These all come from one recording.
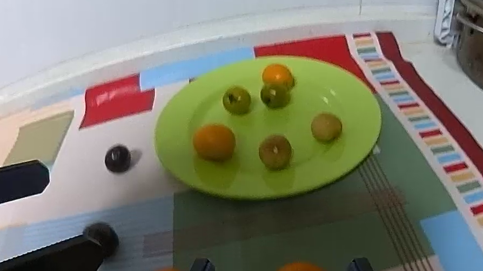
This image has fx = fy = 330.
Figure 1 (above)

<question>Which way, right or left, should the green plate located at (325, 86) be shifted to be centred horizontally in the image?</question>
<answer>left</answer>
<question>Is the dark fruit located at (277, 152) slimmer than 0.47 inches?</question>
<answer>No.</answer>
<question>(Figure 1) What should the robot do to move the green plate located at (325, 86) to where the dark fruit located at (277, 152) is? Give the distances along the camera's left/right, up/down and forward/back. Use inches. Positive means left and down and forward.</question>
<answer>+2.0, +3.1, -3.4</answer>
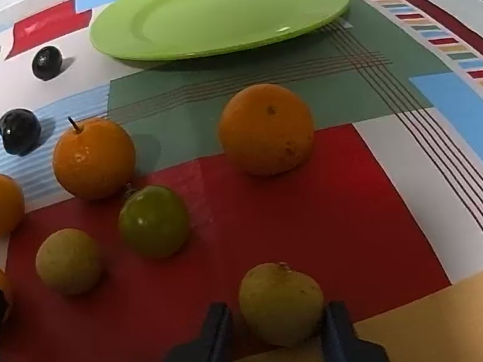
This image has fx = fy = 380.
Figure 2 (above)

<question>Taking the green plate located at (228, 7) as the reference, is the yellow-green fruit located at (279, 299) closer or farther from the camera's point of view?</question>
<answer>closer</answer>
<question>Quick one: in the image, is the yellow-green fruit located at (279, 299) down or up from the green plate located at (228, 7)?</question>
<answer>down</answer>
